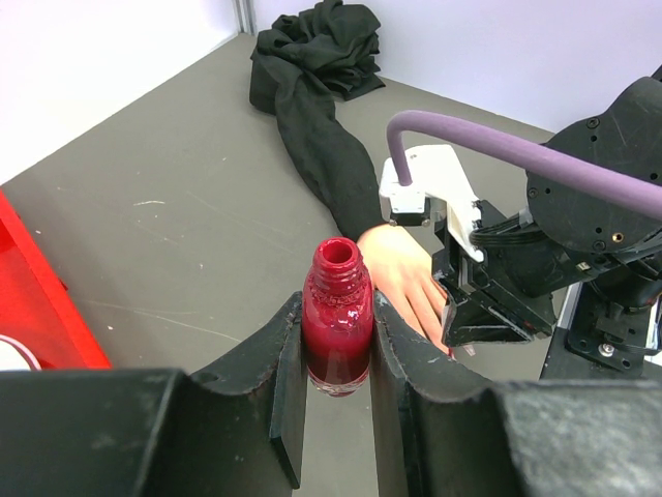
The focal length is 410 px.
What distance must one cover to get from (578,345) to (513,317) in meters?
0.189

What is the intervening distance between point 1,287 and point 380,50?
66.5 cm

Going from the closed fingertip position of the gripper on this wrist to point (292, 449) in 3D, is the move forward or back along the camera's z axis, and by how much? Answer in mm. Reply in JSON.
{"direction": "back", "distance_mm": 56}

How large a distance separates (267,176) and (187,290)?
19.8 cm

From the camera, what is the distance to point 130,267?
18.47 inches

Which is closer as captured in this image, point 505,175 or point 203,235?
point 203,235

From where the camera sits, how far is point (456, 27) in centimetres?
62.7

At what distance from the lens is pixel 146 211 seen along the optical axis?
1.718 ft

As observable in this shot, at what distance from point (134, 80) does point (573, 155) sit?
725mm

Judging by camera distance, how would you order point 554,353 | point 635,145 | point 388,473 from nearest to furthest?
point 388,473 → point 635,145 → point 554,353

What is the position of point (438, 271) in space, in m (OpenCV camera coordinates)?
(0.068, 0.015, 0.270)

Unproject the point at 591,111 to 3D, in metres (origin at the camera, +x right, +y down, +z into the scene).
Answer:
(0.381, -0.206, 0.597)

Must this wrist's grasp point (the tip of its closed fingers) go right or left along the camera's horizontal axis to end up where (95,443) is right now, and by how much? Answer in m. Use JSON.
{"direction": "left", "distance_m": 0.019}

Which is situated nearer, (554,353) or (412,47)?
(554,353)

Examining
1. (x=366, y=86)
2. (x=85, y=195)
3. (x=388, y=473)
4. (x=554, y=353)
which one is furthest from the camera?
(x=366, y=86)

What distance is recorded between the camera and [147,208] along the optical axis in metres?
0.526

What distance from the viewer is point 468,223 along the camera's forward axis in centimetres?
24.9

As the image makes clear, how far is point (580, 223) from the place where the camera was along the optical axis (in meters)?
0.166

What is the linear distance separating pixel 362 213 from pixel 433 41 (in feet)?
1.259

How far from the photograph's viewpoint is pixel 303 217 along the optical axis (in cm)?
51.7

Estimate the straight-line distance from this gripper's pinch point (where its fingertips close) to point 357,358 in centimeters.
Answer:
4.1

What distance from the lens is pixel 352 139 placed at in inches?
21.41

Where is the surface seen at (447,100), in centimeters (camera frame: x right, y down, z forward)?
(18.7, -24.9, 67.8)

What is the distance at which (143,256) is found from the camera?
1.574ft

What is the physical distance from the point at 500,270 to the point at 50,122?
2.170ft

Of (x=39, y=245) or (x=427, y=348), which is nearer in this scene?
(x=427, y=348)

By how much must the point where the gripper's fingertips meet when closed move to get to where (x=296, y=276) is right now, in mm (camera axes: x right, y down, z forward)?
(-47, 12, 314)
